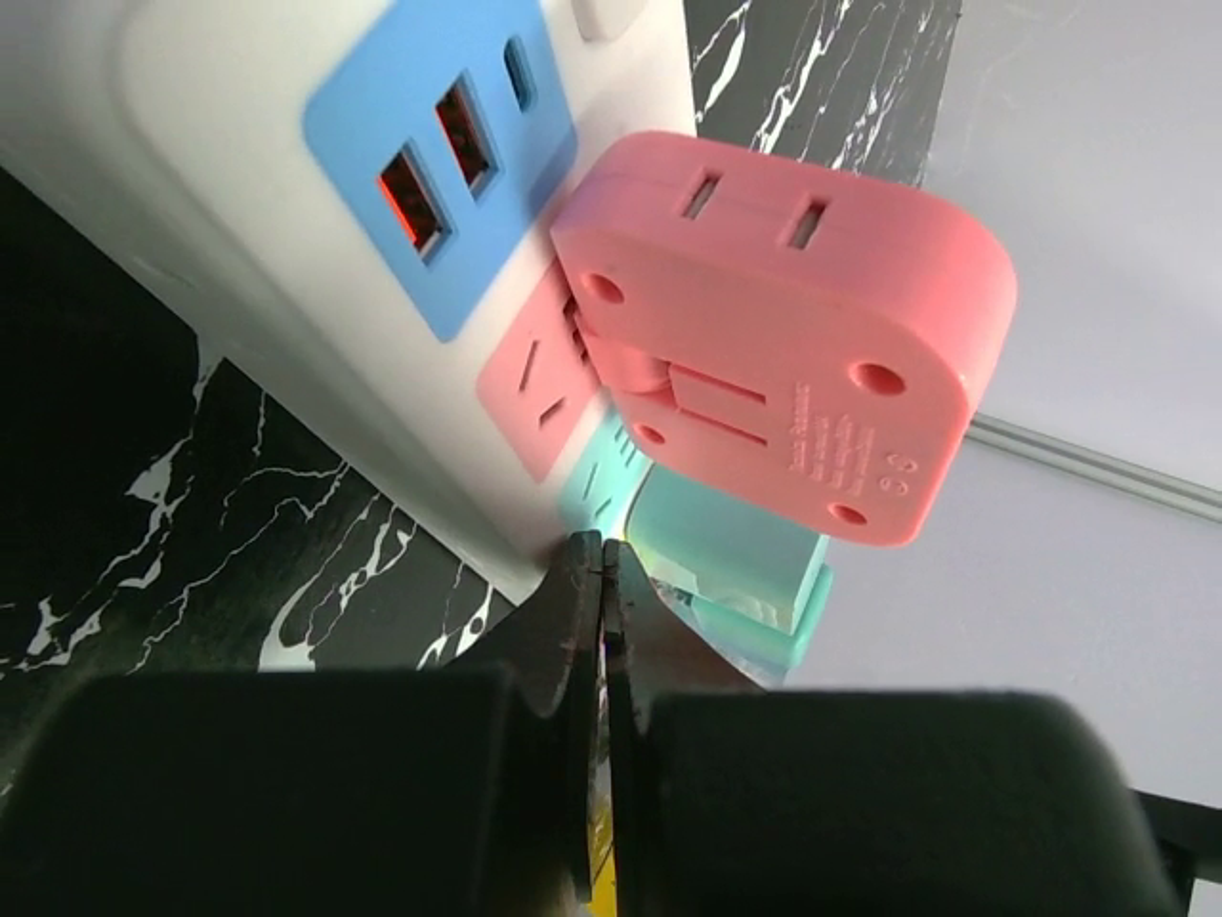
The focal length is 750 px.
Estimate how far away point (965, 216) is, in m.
0.076
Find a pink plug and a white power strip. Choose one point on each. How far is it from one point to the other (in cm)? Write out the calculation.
Pink plug: at (795, 323), depth ≈ 8.1 cm
White power strip: at (333, 180), depth ≈ 6.5 cm
Offset in the image plane ≈ 4.6 cm
Depth offset = 8.1 - 6.5 = 1.6 cm
Straight-line distance = sqrt(offset in the image plane^2 + depth offset^2) = sqrt(4.6^2 + 1.6^2) = 4.9 cm
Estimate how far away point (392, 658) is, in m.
0.163
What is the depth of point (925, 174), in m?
0.649
